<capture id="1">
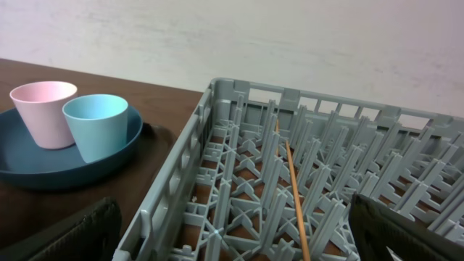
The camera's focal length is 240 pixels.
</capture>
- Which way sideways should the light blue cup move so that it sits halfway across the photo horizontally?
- right
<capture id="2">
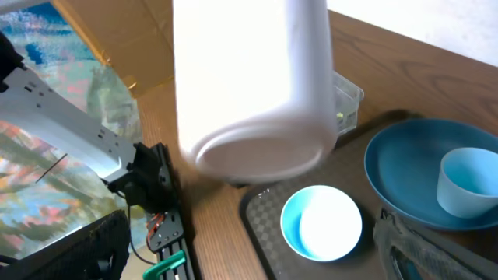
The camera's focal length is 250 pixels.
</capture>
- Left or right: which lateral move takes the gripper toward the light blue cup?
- right
